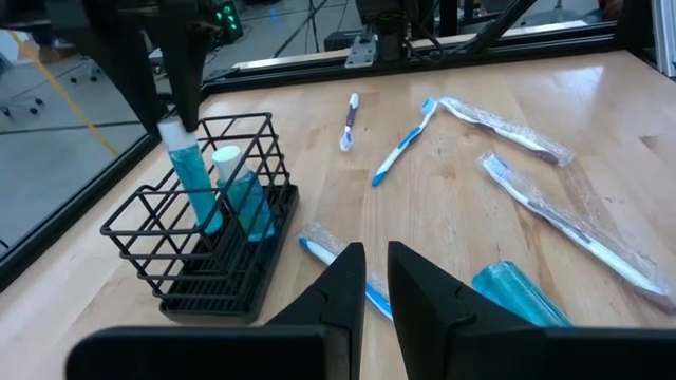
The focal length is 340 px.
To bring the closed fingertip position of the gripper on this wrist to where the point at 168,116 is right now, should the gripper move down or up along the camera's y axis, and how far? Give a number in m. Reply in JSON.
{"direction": "up", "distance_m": 0.073}

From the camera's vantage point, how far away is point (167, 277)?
24.0cm

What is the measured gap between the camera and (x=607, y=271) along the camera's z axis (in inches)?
9.54

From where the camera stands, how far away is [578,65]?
508 millimetres

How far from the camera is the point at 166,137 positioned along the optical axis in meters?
0.237

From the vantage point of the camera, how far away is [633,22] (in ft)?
1.626

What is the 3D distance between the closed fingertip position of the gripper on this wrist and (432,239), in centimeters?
19.8

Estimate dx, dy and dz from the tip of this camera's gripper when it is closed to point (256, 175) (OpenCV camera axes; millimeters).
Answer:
(-79, -33, 168)

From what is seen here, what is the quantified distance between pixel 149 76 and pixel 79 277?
0.738 feet

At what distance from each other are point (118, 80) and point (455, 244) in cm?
27.5

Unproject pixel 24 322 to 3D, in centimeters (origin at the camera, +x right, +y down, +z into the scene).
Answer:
(-27.9, 11.4, 29.9)

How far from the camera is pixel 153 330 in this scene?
36 millimetres

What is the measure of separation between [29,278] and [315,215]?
11.77 inches

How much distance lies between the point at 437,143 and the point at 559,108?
6.49 inches

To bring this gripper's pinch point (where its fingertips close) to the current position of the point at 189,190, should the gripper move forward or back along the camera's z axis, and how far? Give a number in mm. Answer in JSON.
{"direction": "forward", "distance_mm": 124}

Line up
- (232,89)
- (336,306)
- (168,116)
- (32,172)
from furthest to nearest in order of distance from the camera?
(32,172) → (232,89) → (168,116) → (336,306)

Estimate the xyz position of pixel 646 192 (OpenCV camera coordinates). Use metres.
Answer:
(0.265, -0.001, 0.293)

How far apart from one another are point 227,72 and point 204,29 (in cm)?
53.7

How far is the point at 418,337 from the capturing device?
2.94 inches

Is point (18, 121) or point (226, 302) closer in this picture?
point (226, 302)

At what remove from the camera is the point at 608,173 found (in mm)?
319

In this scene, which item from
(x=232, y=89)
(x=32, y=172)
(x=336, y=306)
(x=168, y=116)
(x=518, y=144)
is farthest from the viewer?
(x=32, y=172)

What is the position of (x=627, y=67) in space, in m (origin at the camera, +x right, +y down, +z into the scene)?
(0.405, -0.179, 0.478)

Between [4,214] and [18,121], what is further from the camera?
[18,121]

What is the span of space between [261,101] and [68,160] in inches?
112.91

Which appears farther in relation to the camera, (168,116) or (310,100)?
(310,100)

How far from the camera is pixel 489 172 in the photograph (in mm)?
346
